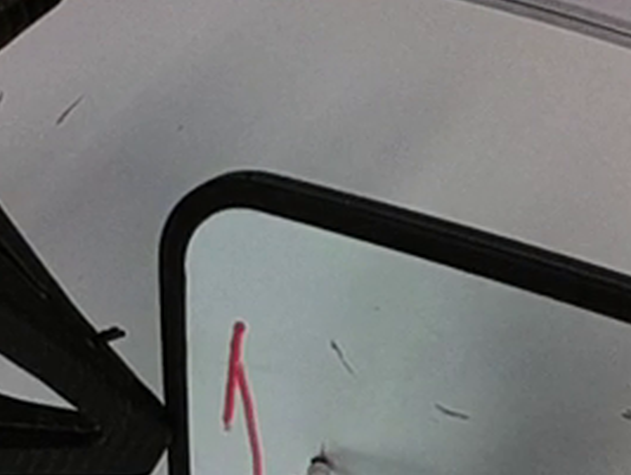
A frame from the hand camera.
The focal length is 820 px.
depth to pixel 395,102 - 46 centimeters.
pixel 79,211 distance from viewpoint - 44 centimeters.
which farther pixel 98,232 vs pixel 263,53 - Pixel 263,53.
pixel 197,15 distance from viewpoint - 55 centimeters.
